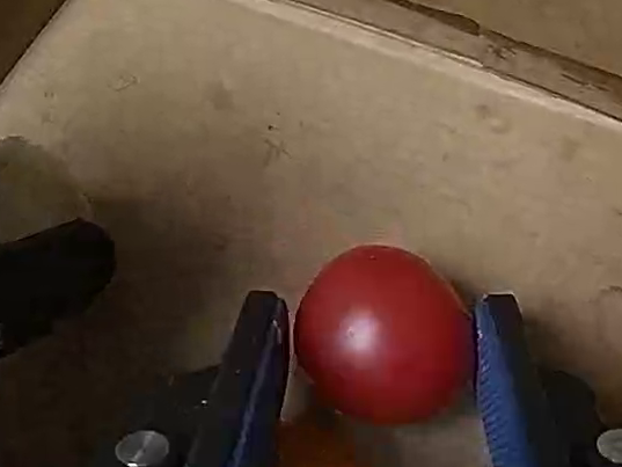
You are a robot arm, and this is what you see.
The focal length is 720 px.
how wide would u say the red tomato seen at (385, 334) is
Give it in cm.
3.1cm.
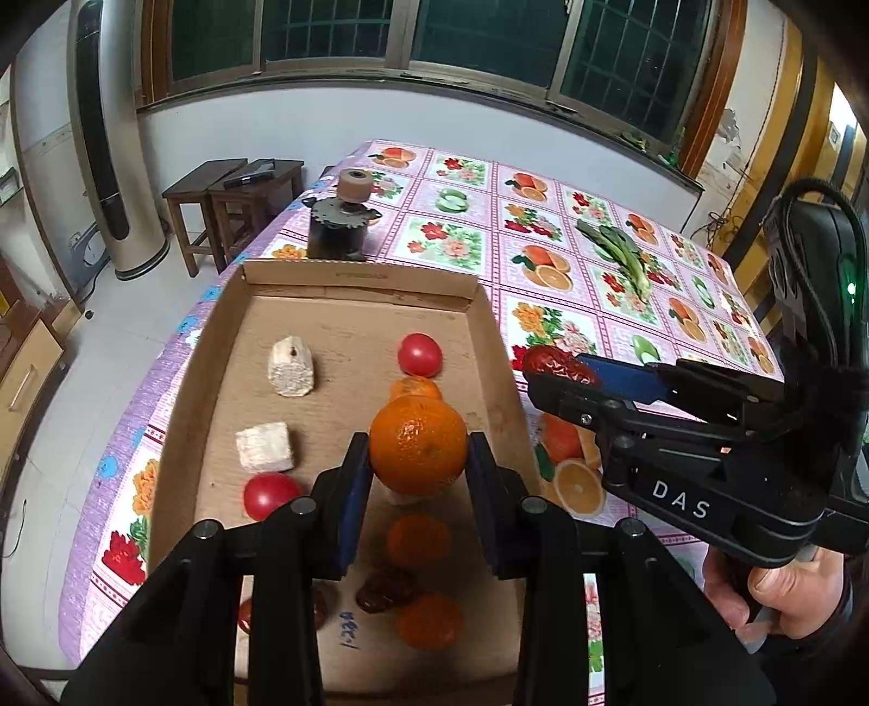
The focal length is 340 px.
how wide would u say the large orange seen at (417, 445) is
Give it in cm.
3.3cm.
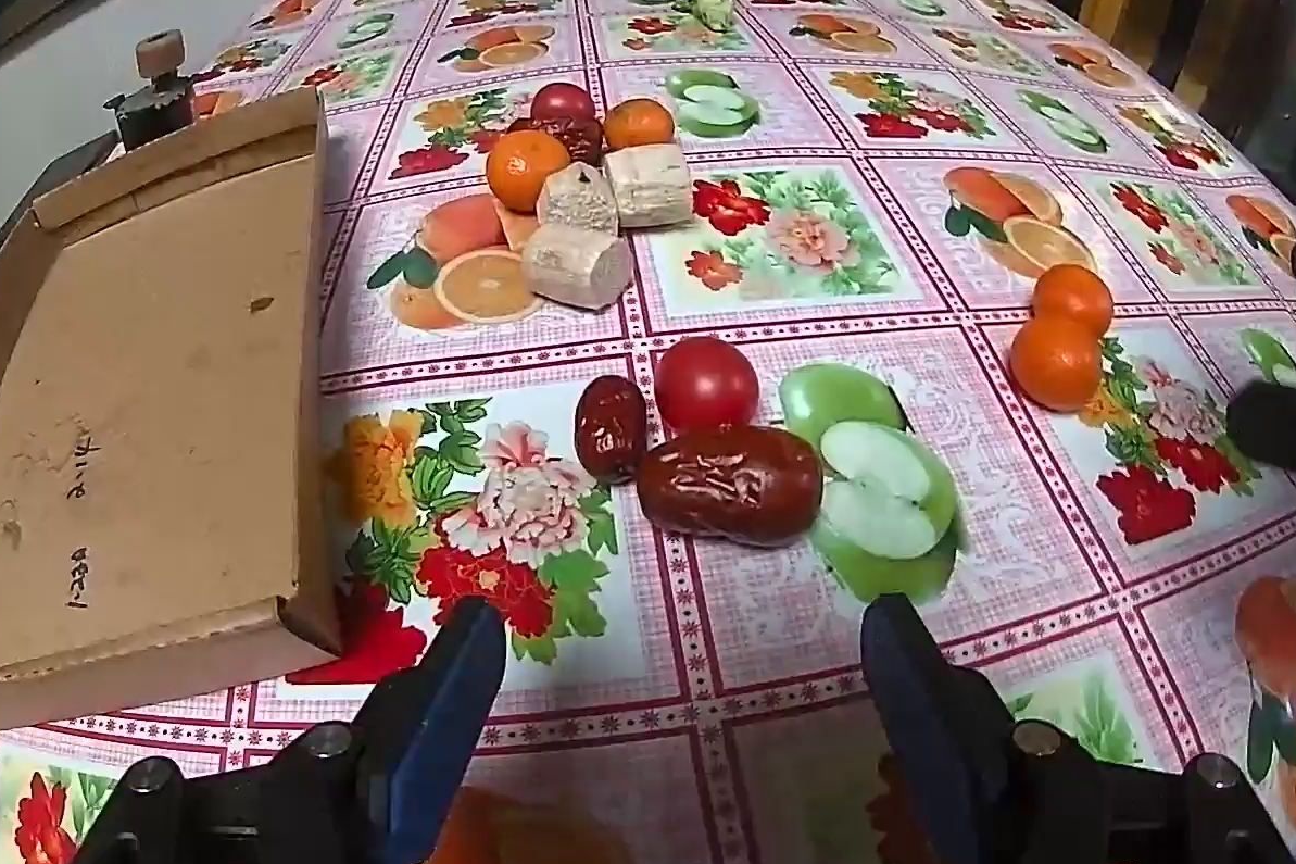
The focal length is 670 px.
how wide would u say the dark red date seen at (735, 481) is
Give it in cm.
2.8cm.
